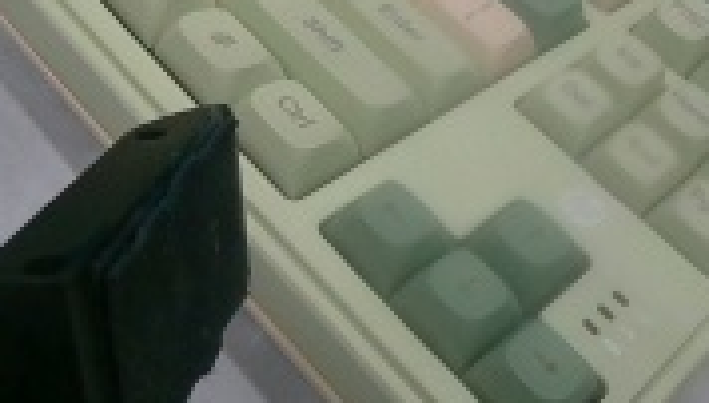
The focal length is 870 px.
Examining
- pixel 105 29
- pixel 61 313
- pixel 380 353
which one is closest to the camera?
pixel 61 313

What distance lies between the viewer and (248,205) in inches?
6.57

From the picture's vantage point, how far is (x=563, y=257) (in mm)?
164

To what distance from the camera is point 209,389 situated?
0.542 feet

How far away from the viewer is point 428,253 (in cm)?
16.1

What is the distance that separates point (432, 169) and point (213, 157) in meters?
0.09

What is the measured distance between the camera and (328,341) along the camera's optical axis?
6.19 inches

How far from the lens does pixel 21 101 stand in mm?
197

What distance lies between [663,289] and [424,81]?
6.6 centimetres

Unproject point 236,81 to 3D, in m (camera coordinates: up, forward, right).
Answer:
(0.024, 0.176, -0.022)

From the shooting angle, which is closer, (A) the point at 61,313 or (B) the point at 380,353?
(A) the point at 61,313

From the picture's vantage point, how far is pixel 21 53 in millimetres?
205

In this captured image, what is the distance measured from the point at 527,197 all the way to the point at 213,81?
0.222ft

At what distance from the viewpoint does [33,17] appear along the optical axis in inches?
7.59

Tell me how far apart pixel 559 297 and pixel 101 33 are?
10.7cm

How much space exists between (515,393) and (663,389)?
0.107 feet

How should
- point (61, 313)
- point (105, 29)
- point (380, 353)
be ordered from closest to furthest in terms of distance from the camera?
point (61, 313) → point (380, 353) → point (105, 29)

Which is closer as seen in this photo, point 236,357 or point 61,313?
point 61,313

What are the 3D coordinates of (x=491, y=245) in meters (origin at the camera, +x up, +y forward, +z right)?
(-0.008, 0.163, 0.026)

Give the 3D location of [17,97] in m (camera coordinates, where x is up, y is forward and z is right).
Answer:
(0.023, 0.198, -0.071)

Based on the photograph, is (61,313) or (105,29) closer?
(61,313)

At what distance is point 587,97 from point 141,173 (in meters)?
0.13

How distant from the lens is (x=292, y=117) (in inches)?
6.73
